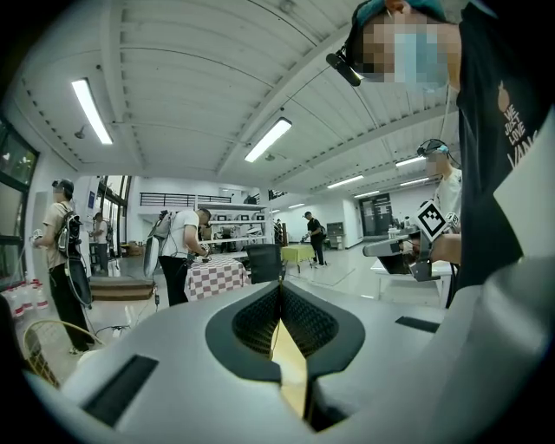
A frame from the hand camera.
- what depth is the checkered table @ [213, 272] at
I need it in feet.
- Maybe 4.5ft.
- what depth is pixel [386, 188] at
I need it in feet.
- Maybe 14.8ft.
- what depth is pixel [316, 241] at
I need it in feet.
- Maybe 12.8ft.
- what depth is pixel [305, 252] at
I need it in feet.
- Maybe 11.5ft.
- what depth is pixel [352, 217] at
I need it in feet.
- Maybe 17.5ft.
